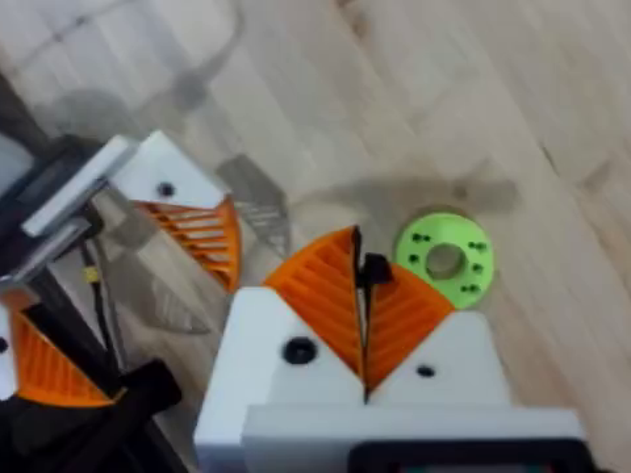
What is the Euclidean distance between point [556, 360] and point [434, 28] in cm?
~32.6 cm
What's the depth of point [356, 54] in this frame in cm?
~42.3 cm
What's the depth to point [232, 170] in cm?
~44.5 cm
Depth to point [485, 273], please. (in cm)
~41.4 cm
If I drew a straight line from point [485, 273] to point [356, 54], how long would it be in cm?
~22.6 cm
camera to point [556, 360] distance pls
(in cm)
~43.7 cm
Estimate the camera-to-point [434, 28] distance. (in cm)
~41.4 cm
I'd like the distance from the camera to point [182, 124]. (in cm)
~44.4 cm
